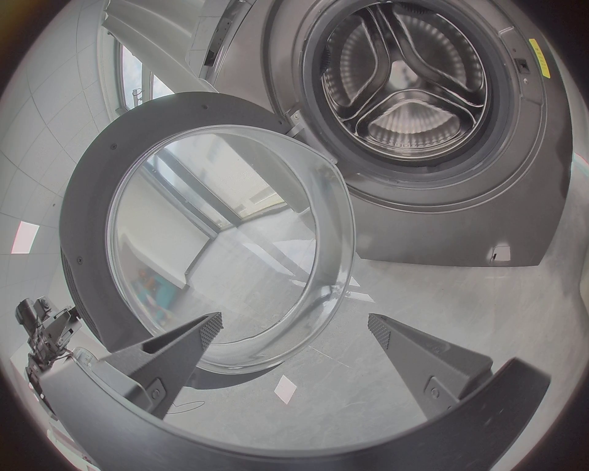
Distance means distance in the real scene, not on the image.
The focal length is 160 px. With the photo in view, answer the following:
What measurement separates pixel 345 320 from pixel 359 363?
14.5 cm

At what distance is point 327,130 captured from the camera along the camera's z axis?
0.844ft

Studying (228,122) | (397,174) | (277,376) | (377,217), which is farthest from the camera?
(277,376)

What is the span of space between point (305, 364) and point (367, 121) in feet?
2.76

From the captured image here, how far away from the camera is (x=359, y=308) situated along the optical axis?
1.554 feet

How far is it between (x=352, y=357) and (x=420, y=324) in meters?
0.22

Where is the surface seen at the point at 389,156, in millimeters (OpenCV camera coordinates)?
(203, -169, 290)

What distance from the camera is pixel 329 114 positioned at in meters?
0.25

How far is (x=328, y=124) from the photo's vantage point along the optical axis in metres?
0.25

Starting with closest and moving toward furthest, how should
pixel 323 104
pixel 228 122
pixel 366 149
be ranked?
pixel 228 122
pixel 323 104
pixel 366 149

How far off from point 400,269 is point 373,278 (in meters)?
0.10

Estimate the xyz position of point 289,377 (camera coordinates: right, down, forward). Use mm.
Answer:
(-18, 505, 447)

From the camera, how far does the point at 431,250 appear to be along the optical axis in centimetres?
34.0

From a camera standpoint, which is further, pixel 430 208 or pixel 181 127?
pixel 430 208

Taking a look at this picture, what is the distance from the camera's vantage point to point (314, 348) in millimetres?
475

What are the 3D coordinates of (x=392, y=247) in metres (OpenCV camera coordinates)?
(0.286, 0.036, 0.421)

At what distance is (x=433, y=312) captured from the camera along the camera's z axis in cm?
31.1

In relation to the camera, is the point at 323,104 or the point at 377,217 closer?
the point at 323,104

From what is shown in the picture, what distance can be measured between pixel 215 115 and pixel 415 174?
0.35 metres

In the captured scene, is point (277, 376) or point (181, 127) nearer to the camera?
point (181, 127)

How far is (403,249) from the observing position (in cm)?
40.1

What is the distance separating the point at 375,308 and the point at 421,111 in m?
0.61

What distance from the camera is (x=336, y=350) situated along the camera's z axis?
42.6 centimetres
